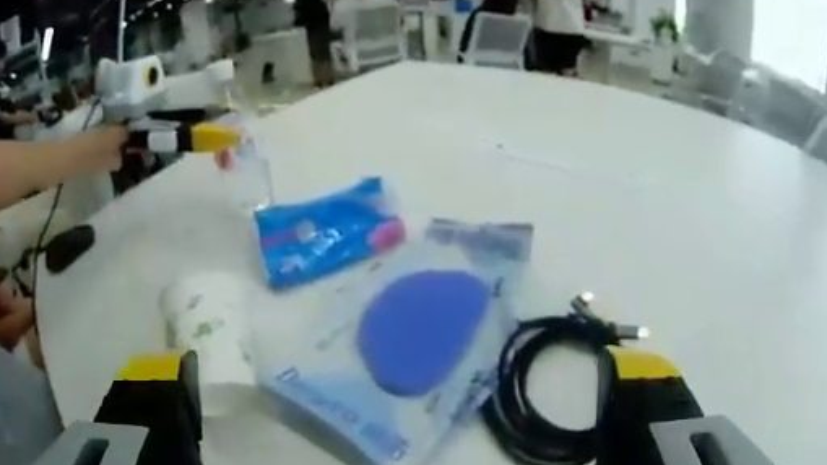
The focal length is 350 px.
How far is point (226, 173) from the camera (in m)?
0.34
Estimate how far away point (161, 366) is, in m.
0.08
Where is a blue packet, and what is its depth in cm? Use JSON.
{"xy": [311, 239], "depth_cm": 30.0}
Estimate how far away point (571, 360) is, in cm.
19.2
